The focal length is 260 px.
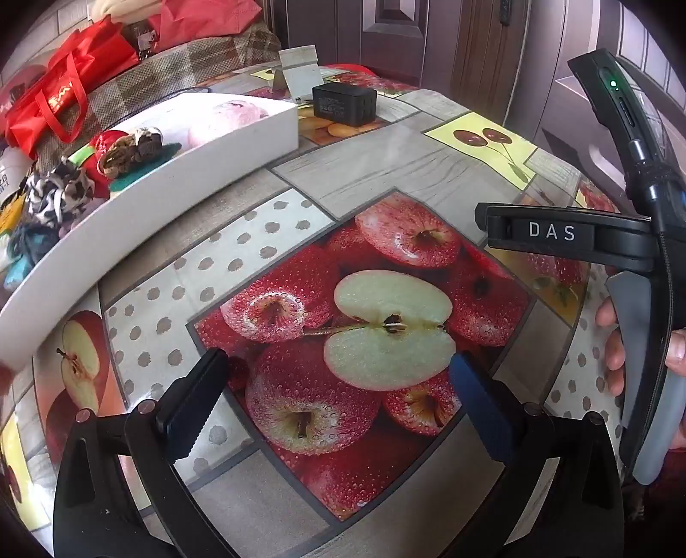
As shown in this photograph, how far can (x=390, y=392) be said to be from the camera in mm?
105

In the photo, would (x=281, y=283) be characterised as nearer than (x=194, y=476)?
No

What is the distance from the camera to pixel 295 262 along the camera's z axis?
14.3 cm

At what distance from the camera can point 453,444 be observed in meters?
0.090

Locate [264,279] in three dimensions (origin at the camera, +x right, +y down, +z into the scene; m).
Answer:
(-0.040, -0.001, 0.137)

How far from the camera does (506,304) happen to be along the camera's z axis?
12.7 centimetres

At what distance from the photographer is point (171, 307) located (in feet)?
0.415

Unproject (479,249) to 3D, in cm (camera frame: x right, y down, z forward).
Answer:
(8.7, -2.0, 14.8)

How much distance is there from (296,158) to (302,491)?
0.226 m

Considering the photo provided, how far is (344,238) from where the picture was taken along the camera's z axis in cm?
15.2

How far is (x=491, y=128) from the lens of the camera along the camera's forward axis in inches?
9.87

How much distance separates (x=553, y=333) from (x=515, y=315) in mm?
31

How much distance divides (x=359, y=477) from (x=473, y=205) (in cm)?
18.3

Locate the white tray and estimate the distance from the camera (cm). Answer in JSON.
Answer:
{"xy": [180, 180], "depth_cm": 14.1}

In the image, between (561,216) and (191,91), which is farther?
(191,91)

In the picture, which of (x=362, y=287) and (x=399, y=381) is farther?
(x=362, y=287)

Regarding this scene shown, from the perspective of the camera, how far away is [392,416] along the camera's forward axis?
9.8cm

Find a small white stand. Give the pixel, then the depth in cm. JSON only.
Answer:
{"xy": [302, 72], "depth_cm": 27.6}

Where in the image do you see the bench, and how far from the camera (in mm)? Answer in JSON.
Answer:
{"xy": [365, 171], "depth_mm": 191}

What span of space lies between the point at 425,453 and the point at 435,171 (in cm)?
19.8
